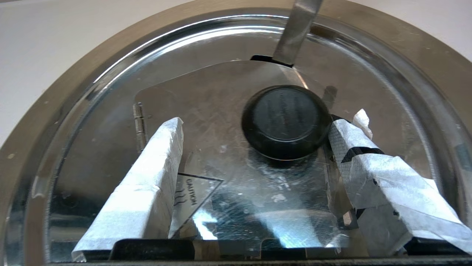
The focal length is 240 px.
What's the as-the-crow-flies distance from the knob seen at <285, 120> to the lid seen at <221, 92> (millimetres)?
52
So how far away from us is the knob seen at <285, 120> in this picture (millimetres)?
110
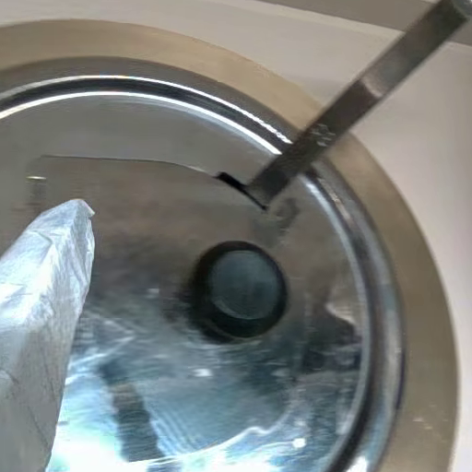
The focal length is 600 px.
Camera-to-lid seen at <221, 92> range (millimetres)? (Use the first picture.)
146
